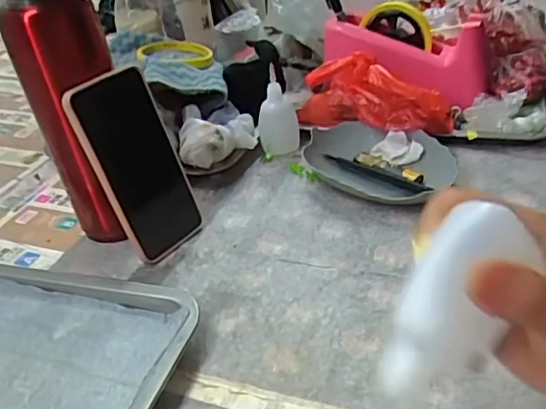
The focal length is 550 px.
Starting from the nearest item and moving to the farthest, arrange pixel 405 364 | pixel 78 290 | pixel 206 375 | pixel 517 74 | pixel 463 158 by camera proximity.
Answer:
pixel 405 364
pixel 206 375
pixel 78 290
pixel 463 158
pixel 517 74

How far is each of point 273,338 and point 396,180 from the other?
0.220m

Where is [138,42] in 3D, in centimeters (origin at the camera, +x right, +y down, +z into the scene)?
(-17.6, -21.1, 74.5)

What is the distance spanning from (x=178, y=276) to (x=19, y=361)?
0.139 meters

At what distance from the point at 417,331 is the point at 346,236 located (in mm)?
309

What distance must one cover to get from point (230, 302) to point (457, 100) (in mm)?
393

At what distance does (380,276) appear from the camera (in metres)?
0.454

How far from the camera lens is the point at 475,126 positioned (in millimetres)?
586

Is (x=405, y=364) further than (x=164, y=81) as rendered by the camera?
No

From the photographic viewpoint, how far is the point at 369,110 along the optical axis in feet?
1.972

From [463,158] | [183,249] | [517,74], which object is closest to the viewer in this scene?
[183,249]

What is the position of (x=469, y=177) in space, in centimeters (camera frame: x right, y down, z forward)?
(20.2, -2.7, 56.4)

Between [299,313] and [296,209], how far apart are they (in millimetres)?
140

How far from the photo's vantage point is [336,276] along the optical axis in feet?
1.506

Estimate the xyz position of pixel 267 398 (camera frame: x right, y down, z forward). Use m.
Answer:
(-0.004, 0.133, 0.368)

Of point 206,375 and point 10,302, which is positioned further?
point 10,302

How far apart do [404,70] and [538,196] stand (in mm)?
216

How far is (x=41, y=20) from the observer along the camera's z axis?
1.452 feet

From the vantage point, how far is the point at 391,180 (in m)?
0.548

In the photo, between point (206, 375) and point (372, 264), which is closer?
point (206, 375)

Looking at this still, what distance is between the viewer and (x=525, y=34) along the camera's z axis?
0.652 m

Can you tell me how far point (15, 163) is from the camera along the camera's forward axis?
0.707 meters

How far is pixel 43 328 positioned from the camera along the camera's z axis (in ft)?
1.461
